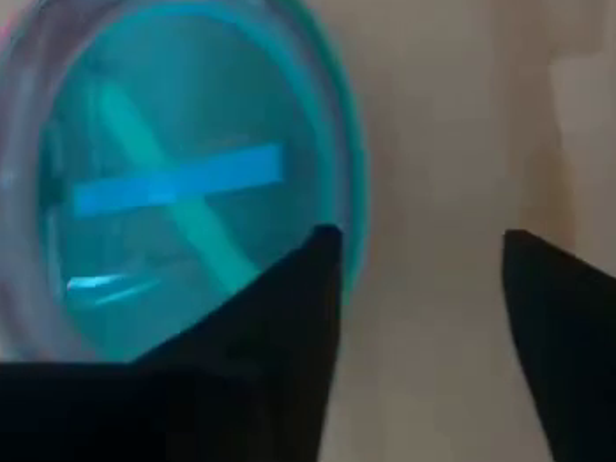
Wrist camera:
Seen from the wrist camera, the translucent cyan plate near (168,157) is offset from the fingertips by 7.8 centimetres to the left.
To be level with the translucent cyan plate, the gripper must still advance 7.4 centimetres.
